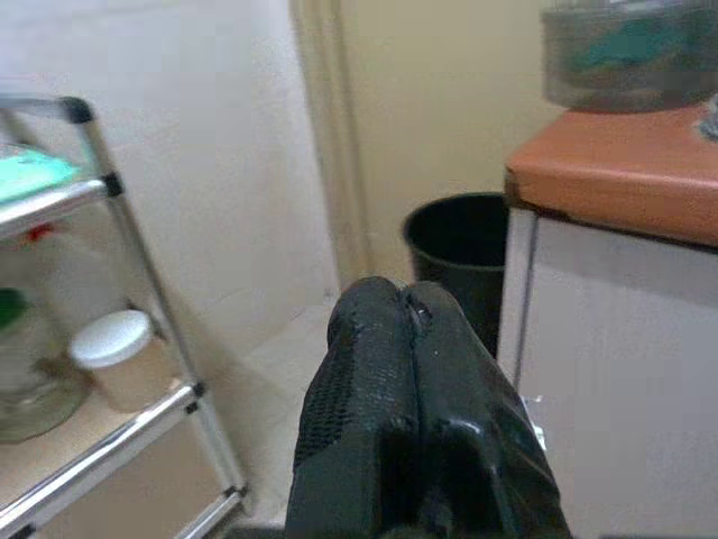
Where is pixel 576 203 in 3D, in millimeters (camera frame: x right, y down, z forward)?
(138, -44, 301)

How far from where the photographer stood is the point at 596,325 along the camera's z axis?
347 mm

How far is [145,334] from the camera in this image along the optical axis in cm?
70.0

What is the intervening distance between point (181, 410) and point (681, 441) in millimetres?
683

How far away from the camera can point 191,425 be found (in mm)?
789

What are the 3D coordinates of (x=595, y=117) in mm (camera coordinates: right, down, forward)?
(186, -125, 371)

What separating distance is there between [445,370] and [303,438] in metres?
0.022

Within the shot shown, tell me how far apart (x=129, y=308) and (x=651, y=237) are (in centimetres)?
78.1

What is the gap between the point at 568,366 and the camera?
1.262 feet

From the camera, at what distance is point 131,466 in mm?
723

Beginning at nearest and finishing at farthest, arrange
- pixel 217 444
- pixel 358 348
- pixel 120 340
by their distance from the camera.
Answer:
pixel 358 348 → pixel 120 340 → pixel 217 444

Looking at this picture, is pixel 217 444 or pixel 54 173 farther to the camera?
pixel 217 444

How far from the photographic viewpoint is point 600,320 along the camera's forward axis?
34.1 cm

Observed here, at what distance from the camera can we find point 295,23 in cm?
109.0

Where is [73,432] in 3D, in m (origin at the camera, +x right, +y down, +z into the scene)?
(-0.450, 0.249, 0.680)

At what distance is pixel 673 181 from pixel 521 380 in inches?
9.04

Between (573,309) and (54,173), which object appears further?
(54,173)

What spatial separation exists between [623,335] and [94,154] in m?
0.615

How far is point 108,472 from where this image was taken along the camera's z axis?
67.1cm

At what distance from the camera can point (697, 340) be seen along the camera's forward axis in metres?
0.303

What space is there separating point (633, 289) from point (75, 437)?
763mm

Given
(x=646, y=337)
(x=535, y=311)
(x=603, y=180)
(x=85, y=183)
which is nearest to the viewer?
(x=603, y=180)

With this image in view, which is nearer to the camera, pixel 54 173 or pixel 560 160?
pixel 560 160
